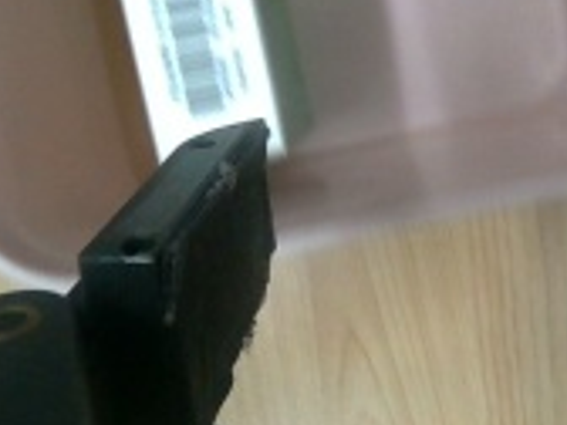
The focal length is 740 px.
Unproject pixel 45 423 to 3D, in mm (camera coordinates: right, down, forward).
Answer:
(-17, 15, 60)

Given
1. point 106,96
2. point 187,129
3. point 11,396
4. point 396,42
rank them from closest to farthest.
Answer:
1. point 11,396
2. point 187,129
3. point 106,96
4. point 396,42

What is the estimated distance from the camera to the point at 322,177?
0.256m

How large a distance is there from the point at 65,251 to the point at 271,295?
0.129 metres

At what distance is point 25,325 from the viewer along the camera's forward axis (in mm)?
71

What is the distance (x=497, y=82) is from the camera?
24.8 cm

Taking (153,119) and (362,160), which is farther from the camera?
(362,160)

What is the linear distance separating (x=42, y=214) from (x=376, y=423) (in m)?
0.165

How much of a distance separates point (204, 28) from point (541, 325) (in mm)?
171

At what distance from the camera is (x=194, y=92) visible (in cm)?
16.7

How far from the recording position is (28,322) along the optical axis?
0.071 metres

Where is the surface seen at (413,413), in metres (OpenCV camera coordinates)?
(0.049, 0.074, 0.276)

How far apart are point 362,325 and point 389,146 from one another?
0.218 feet

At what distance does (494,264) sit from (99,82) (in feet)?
0.480

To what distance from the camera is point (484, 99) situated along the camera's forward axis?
9.82 inches

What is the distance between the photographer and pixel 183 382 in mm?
77

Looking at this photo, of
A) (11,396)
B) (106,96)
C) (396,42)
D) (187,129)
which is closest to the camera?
(11,396)

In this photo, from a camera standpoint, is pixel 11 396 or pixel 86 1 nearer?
pixel 11 396

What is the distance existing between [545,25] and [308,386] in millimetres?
156

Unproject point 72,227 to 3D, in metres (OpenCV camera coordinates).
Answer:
(-0.043, 0.003, 0.164)

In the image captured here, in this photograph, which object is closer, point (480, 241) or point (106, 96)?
point (106, 96)

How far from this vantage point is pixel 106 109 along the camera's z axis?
0.704 ft

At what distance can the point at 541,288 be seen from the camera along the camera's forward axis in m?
0.261
